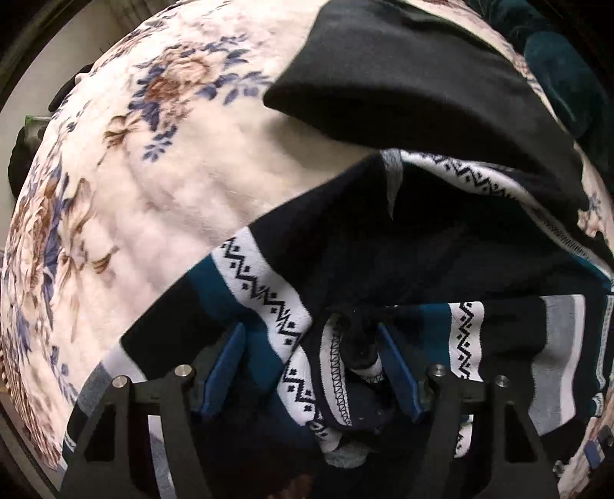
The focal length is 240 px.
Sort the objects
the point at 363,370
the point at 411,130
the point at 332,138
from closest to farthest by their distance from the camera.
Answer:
the point at 363,370 < the point at 411,130 < the point at 332,138

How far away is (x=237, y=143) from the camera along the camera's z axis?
5.85 inches

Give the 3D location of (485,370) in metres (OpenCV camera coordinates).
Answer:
(0.103, 0.064, 0.096)

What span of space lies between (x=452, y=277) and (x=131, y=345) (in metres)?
0.188

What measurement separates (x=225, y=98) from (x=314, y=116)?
0.091m

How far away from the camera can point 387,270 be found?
113 millimetres

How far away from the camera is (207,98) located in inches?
6.30

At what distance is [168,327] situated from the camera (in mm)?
106

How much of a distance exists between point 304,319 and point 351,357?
28mm

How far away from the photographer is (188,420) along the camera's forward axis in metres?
0.049

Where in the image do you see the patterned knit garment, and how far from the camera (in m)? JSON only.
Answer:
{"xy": [383, 245], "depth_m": 0.115}

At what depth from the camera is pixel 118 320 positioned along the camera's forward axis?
12.4 centimetres

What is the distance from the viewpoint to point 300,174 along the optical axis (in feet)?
0.472

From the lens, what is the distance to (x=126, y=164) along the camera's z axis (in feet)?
0.482

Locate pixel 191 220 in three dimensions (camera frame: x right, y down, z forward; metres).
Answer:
(-0.075, -0.026, 0.137)

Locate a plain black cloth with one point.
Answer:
(403,77)

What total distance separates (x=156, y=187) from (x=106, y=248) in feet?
0.212

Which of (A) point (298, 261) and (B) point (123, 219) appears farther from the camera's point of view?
(B) point (123, 219)
